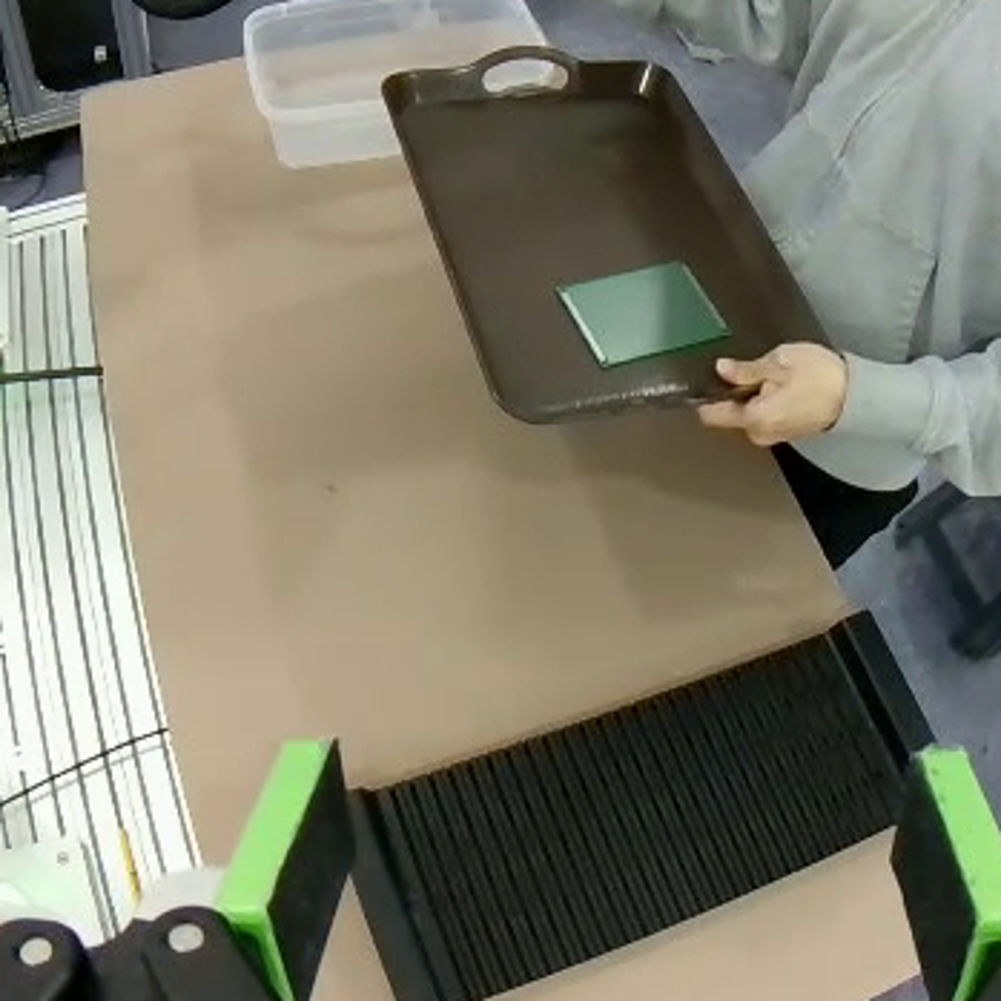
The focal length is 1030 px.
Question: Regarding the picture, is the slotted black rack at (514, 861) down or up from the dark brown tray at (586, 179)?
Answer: Down.

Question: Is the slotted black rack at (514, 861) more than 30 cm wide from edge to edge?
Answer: No.

